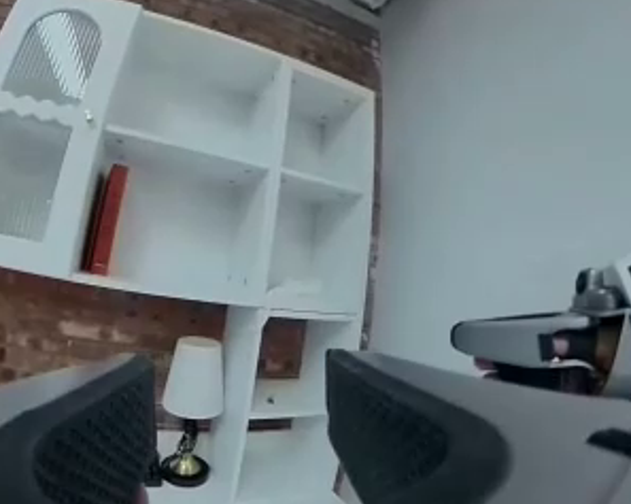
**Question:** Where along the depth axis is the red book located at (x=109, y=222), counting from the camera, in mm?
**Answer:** 596 millimetres

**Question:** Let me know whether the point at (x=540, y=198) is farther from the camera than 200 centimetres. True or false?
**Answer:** false

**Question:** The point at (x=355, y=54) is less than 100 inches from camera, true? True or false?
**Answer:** true

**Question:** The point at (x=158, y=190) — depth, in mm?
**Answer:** 802 millimetres

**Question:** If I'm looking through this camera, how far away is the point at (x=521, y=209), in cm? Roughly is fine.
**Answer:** 86 centimetres

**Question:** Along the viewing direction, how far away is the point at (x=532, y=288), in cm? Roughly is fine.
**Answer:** 81 centimetres

